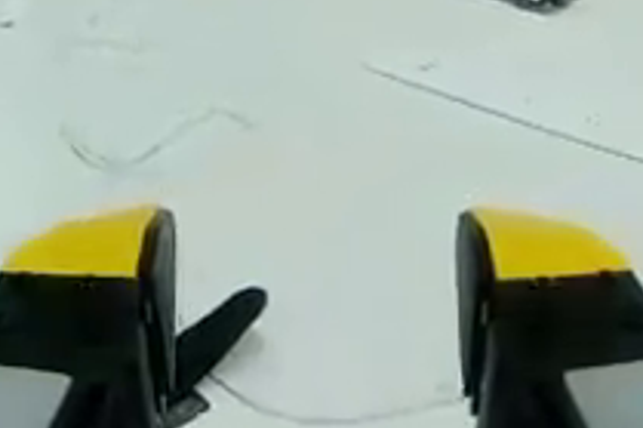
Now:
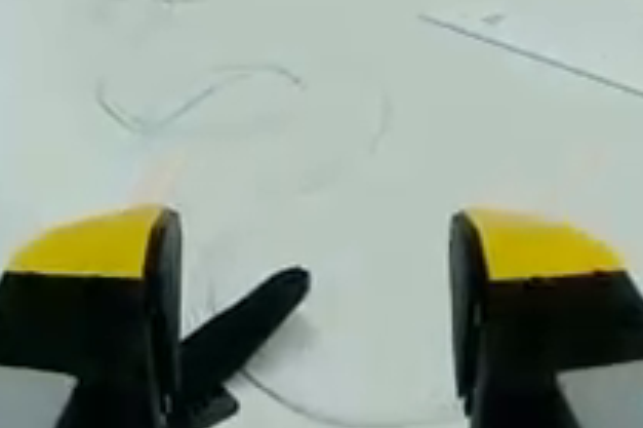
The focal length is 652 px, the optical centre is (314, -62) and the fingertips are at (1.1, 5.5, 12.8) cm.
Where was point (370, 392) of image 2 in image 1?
[332, 396]
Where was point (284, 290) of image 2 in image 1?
[243, 307]
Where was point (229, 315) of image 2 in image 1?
[199, 328]
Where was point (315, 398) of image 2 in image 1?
[282, 401]
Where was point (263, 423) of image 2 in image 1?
[234, 423]
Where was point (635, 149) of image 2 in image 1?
[556, 185]
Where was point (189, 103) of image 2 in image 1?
[151, 143]
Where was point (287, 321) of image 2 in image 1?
[245, 335]
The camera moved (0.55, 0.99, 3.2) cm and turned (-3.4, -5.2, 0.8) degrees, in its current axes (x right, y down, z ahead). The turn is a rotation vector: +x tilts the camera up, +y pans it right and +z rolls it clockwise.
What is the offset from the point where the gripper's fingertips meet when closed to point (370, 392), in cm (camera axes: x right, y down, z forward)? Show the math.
Same point in image 1: (332, 396)
Lens distortion: too large to triangulate
Depth by eye ≈ 15.7 cm
Right of the camera ≈ 1.7 cm
Down from the camera ≈ 13.3 cm
From the fingertips = (right, down, depth) - fingertips = (1.7, 13.3, 15.7) - (1.1, 5.5, 12.8) = (0.6, 7.8, 2.9) cm
Between the fingers? no
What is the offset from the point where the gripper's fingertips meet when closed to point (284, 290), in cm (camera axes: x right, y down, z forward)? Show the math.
Same point in image 1: (243, 307)
Lens distortion: too large to triangulate
Depth by eye ≈ 18.4 cm
Right of the camera ≈ -0.9 cm
Down from the camera ≈ 11.1 cm
From the fingertips = (right, down, depth) - fingertips = (-0.9, 11.1, 18.4) - (1.1, 5.5, 12.8) = (-2.0, 5.6, 5.6) cm
Between the fingers? no
